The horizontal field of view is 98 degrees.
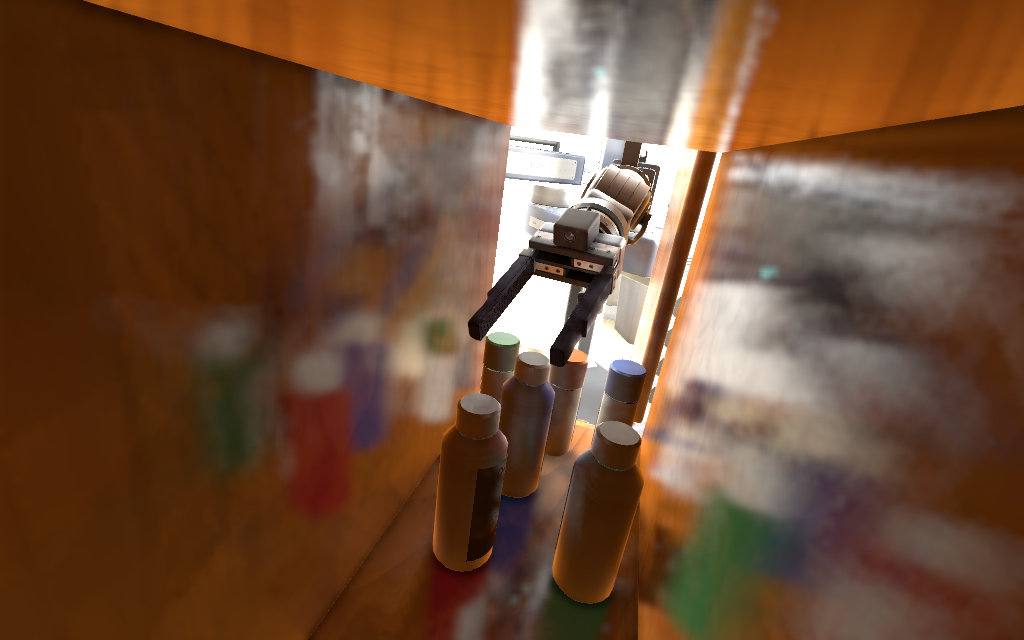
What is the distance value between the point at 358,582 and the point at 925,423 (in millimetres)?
343

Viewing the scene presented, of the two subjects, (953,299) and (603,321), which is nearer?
(953,299)

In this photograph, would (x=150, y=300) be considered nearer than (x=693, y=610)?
Yes

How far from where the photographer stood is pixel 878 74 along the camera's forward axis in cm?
7.5

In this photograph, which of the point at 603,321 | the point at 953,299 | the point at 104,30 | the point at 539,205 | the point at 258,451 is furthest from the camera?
the point at 603,321

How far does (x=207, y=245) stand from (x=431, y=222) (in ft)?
0.593

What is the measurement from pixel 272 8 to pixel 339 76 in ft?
0.407

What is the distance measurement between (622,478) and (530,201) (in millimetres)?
1189

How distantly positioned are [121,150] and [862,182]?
0.716 feet

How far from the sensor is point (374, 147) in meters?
0.236

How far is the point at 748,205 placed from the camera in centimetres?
27.3

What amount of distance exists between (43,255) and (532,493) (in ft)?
1.266

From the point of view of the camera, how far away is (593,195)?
0.437m

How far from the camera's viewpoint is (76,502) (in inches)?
5.16

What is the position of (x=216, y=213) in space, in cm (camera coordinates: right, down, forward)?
(-10.3, -3.7, 15.5)

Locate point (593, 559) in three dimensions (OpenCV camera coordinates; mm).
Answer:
(56, 166, 308)

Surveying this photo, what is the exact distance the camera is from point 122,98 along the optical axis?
12.0 cm

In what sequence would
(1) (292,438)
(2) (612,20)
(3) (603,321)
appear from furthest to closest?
(3) (603,321) → (1) (292,438) → (2) (612,20)

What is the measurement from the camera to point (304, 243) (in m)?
0.200

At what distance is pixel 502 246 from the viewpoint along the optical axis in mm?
2231

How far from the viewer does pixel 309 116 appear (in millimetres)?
187

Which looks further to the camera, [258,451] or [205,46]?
[258,451]

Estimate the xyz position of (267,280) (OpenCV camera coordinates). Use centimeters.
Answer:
(-10.1, -1.6, 18.4)
